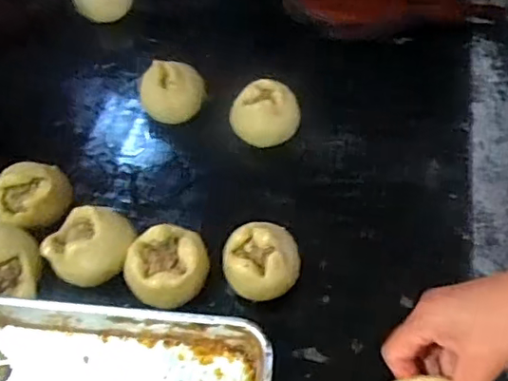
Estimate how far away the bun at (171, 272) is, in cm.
56.4
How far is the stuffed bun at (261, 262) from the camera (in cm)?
56.5
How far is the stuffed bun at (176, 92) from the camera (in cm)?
67.1
